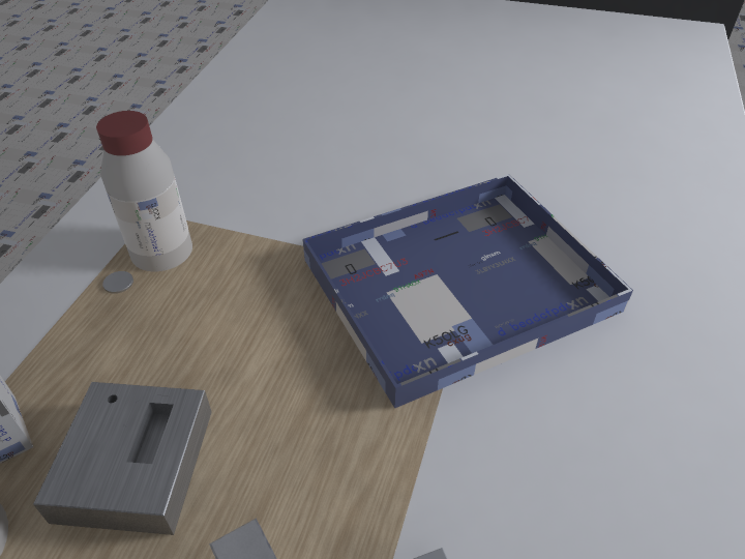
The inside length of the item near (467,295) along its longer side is 16.6 cm.
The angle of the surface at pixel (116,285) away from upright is 89 deg.
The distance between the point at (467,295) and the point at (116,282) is 23.8 cm.
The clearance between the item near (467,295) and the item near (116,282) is 11.8 cm.
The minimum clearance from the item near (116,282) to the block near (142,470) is 8.9 cm.
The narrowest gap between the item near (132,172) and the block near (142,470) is 10.9 cm.
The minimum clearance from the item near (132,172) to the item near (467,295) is 8.2 cm.
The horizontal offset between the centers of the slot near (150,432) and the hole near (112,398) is 3.3 cm.
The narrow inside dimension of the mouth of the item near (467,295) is 13.4 cm.
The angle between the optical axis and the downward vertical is 45 deg.
